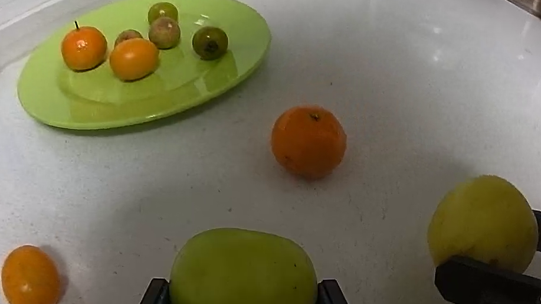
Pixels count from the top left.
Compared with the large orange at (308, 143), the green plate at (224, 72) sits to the left in the photo.
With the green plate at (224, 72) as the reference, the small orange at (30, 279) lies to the left in the picture.
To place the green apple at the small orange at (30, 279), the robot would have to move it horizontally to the left in the image.
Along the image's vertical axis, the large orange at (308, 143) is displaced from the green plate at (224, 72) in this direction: down.
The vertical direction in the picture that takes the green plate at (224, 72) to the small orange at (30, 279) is down.
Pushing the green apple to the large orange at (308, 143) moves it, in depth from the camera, farther
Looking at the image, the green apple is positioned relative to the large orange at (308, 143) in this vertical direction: down.
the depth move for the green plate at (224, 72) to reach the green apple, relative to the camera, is closer
